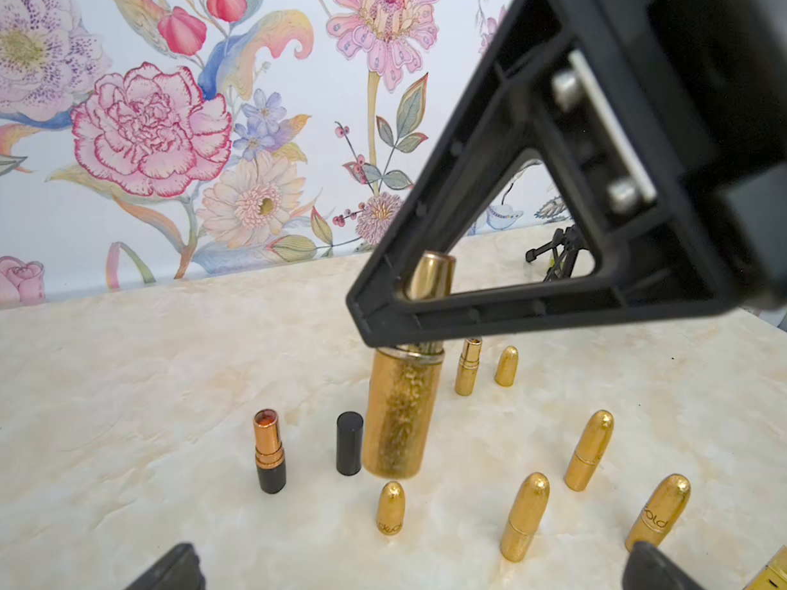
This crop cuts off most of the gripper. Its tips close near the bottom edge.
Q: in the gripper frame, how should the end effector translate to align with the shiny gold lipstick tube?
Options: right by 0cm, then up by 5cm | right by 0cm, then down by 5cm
right by 0cm, then up by 5cm
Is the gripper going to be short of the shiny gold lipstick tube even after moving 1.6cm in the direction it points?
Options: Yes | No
Yes
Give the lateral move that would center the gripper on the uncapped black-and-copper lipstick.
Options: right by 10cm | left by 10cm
left by 10cm
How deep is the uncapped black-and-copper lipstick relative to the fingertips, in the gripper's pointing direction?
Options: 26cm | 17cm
17cm
